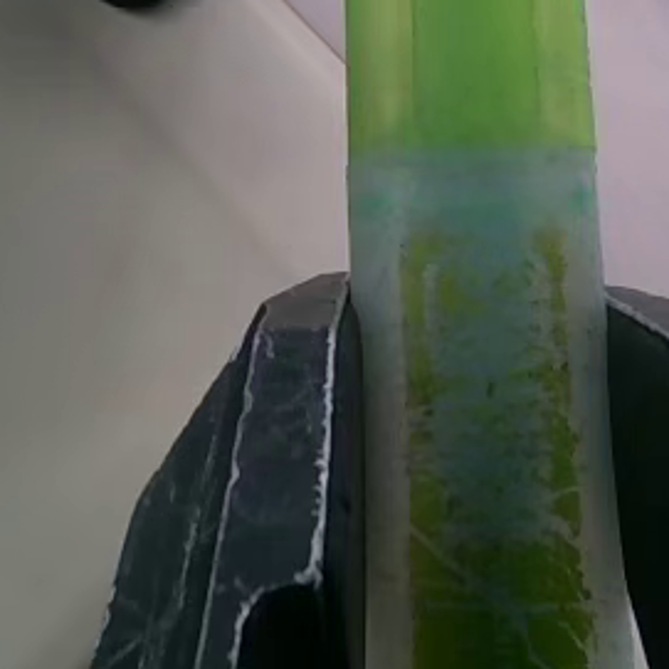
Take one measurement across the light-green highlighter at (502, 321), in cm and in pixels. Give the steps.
True span ≈ 2.2 cm
Opposite edges: (360, 327), (604, 318)
Span in the image = sqrt((604 - 360)^2 + (327 - 318)^2) = 244 px
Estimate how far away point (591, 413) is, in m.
0.085
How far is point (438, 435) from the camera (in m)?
0.083
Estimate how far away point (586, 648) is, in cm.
7.9
